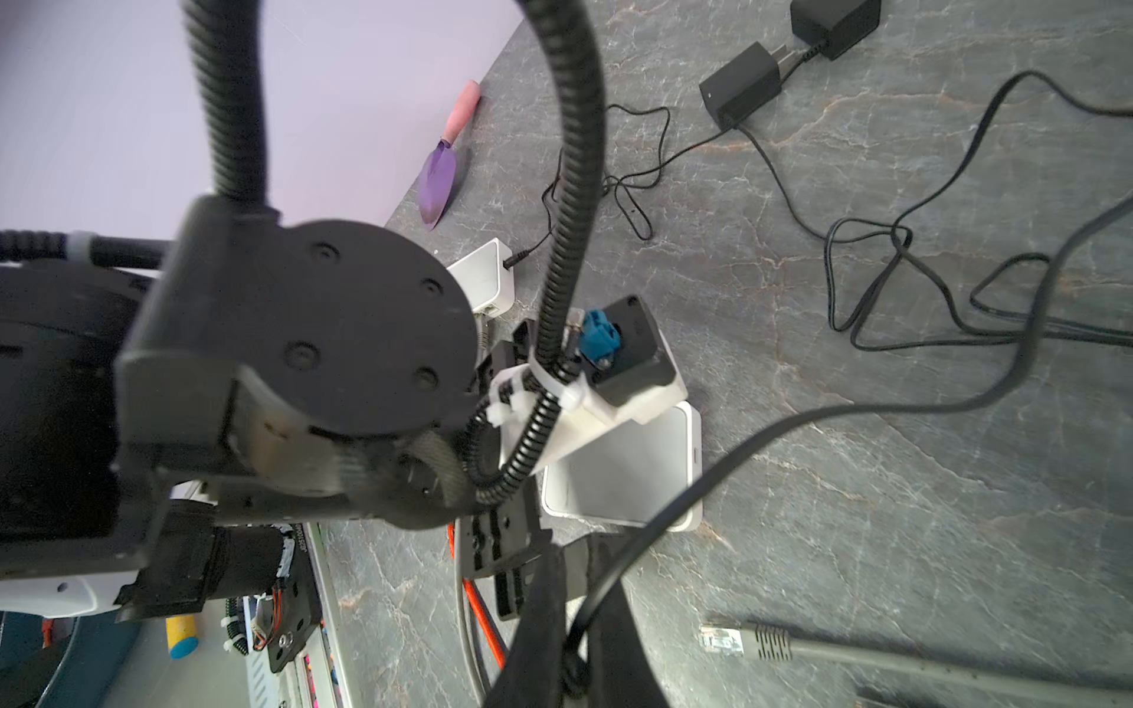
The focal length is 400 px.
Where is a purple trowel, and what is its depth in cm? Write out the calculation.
Location: (438, 173)
Edges: (423, 221), (465, 86)
Apparent span = √((465 - 423)² + (221 - 86)²) = 141 px
Physical span ≈ 19.1 cm
Depth = focal length · physical span / apparent span = 400 · 19.1 / 141 = 54.2 cm
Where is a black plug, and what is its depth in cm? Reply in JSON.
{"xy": [816, 30], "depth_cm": 28.5}
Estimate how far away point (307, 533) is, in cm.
43.6
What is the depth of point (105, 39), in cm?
40.1
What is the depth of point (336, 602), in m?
0.381
